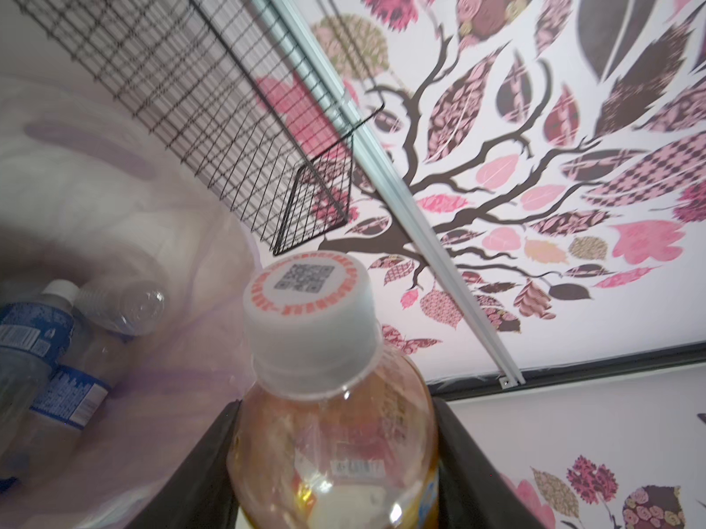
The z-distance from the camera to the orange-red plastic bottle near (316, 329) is 6.0 cm.
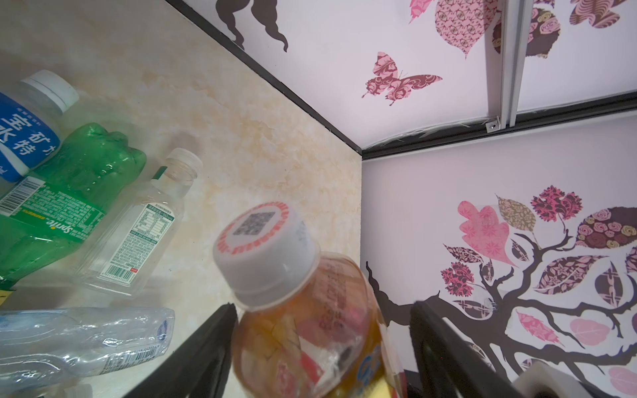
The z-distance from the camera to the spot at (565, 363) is 47.8 cm.
